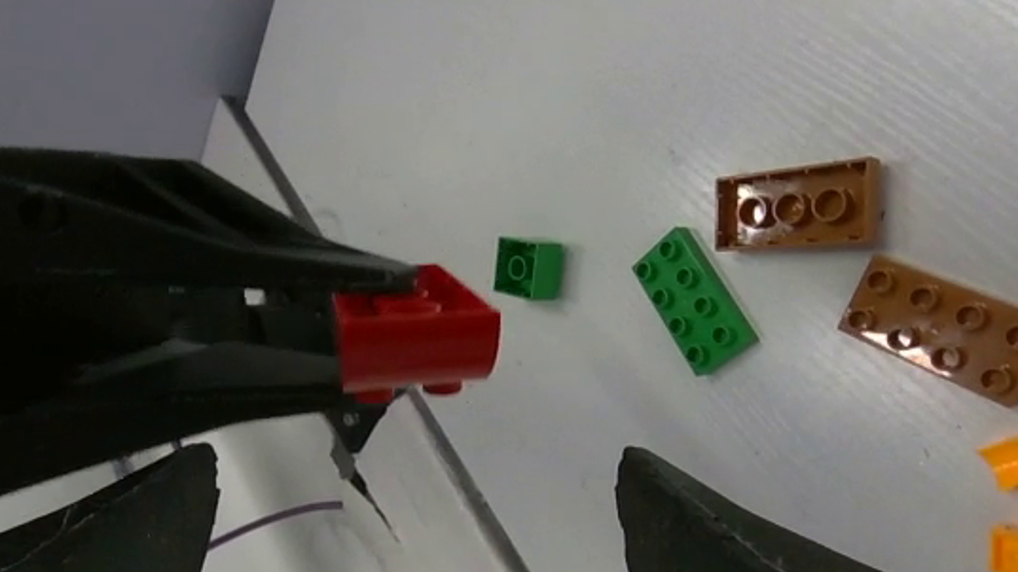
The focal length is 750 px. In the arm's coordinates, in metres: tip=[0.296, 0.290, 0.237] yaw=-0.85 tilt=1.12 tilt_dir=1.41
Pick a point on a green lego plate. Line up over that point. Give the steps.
Green lego plate: pixel (706, 324)
Spot straight below the gripper: (896, 378)
Error right in the picture ~ -0.078 m
Error up in the picture ~ 0.018 m
Picture right, in the arm's axes = (cos(yaw), sin(yaw)) = (cos(-0.85), sin(-0.85)) = (0.660, -0.751)
Picture up, in the arm's axes = (-sin(yaw), cos(yaw)) = (0.751, 0.660)
Move = error right * picture right + error up * picture up = -0.078 * (0.660, -0.751) + 0.018 * (0.751, 0.660) = (-0.038, 0.070) m
Goal = tip + move = (0.296, 0.290) + (-0.038, 0.070) = (0.258, 0.360) m
Distance to move = sqrt((-0.038)**2 + 0.070**2) = 0.080 m
Lined up before moving (within 0.02 m)? 0.080 >= 0.02, so no
